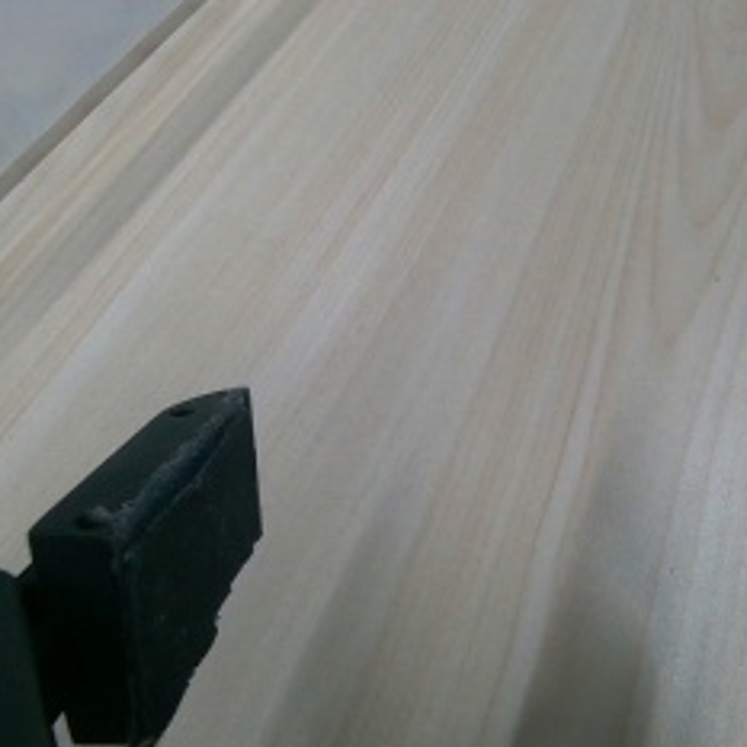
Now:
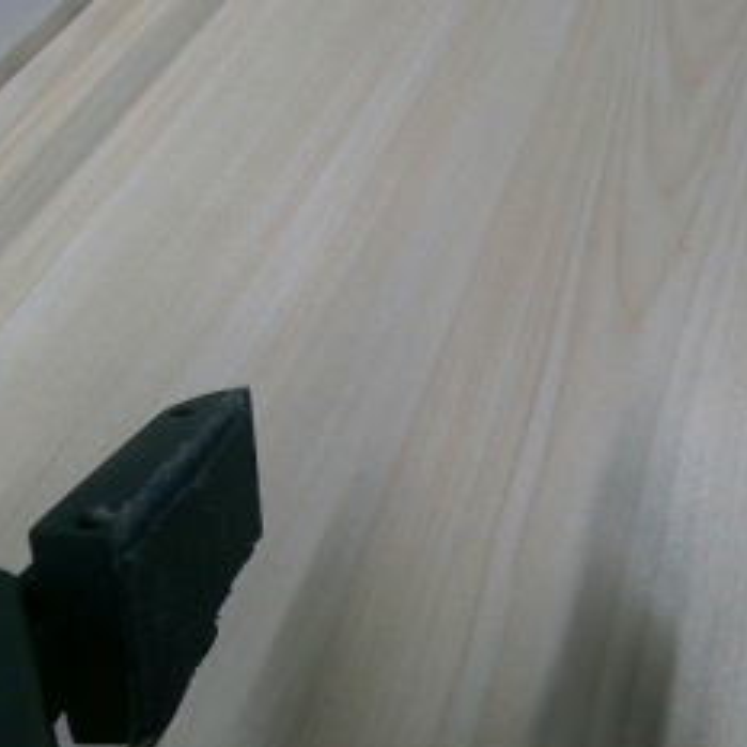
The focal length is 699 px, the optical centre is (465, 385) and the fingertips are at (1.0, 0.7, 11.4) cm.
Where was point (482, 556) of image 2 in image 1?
[524, 563]
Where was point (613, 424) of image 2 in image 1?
[647, 443]
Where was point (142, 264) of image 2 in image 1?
[207, 286]
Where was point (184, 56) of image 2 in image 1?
[246, 93]
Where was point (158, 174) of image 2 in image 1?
[222, 203]
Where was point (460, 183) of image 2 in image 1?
[502, 214]
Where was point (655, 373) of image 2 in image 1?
[687, 395]
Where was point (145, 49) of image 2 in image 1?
[210, 87]
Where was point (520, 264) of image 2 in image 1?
[559, 291]
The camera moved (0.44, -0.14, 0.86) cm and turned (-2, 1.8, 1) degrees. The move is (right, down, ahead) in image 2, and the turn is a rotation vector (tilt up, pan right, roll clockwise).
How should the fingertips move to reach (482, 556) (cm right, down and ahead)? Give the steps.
Same point in image 1: (524, 563)
Lens distortion: small
Without the rotation = (524, 563) rotated by (2, -1.8, -1) degrees = (504, 536)
Shift in x = 504 - 482 = 22 px
Pixels from centre = 504 - 465 = 39 px
Depth = (focal length × move right - pixels from centre × move ahead) / shift = (699 × 0.44 - 39 × 0.86) / 22 = (307.56 - 33.54) / 22 = 274.02 / 22 = 12.5 cm
Right of the camera = (x - centre x) × depth / focal length = (482 - 465) × 12.5 / 699 = 0.3 cm
Down from the camera = (y - centre y) × depth / focal length = (556 - 385) × 12.5 / 699 = 3.1 cm
From the fingertips = (right, down, depth) - fingertips = (0.3, 3.1, 12.5) - (1.0, 0.7, 11.4) = (-0.7, 2.4, 1.1) cm
If I closed now, would that point be between the fingertips? no
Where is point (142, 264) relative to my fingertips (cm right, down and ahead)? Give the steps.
Same point in image 1: (207, 286)
Lens distortion: small
Without the rotation = (207, 286) rotated by (2, -1.8, -1) degrees = (178, 264)
Shift in x = 178 - 142 = 36 px
Pixels from centre = 178 - 465 = -287 px
Depth = (focal length × move right - pixels from centre × move ahead) / shift = (699 × 0.44 - (-287) × 0.86) / 36 = (307.56 - (-246.82)) / 36 = 554.38 / 36 = 15.4 cm
Right of the camera = (x - centre x) × depth / focal length = (142 - 465) × 15.4 / 699 = -7.1 cm
Down from the camera = (y - centre y) × depth / focal length = (264 - 385) × 15.4 / 699 = -2.7 cm
From the fingertips = (right, down, depth) - fingertips = (-7.1, -2.7, 15.4) - (1.0, 0.7, 11.4) = (-8.1, -3.4, 4.0) cm
If I closed now, would that point be between the fingertips? no
